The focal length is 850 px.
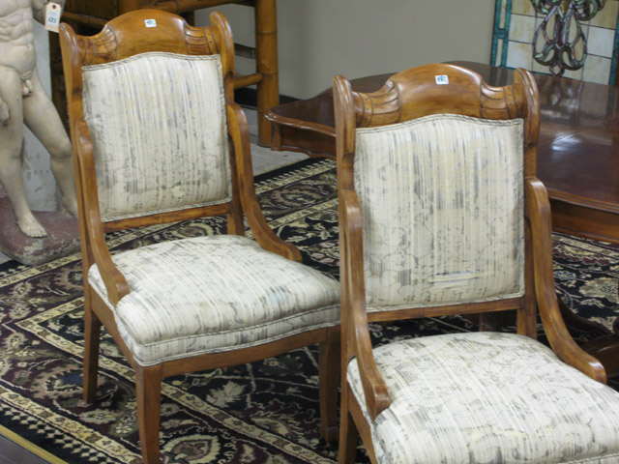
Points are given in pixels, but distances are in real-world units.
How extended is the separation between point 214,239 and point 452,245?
0.78 meters

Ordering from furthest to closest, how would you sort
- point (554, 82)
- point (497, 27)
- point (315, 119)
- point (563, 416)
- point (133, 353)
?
point (497, 27), point (554, 82), point (315, 119), point (133, 353), point (563, 416)

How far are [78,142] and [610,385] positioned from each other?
1.77m

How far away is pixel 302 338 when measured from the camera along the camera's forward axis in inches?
85.7

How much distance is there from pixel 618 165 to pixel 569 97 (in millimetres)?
726

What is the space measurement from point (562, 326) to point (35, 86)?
2489 mm

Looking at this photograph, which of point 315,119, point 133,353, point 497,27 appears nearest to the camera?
point 133,353

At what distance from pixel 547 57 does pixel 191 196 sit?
272cm

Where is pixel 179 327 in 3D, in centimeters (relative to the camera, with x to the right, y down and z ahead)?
(-31, 23, 202)

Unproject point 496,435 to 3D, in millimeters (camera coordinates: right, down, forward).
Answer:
(353, 384, 1610)

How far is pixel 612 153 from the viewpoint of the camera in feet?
7.65

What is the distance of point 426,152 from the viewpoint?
74.0 inches

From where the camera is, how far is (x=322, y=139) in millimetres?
2484

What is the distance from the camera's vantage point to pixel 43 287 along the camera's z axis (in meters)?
3.34

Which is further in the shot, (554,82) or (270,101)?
(270,101)

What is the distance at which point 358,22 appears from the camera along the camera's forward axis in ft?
17.1

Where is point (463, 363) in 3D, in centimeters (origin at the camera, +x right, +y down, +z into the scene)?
(33, 28, 182)

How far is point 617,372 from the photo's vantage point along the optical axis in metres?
2.65

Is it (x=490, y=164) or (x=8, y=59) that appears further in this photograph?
(x=8, y=59)

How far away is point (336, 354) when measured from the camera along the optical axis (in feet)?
7.38

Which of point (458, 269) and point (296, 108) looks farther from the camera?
point (296, 108)

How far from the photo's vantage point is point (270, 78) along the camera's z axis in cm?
510

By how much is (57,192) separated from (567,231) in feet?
8.68
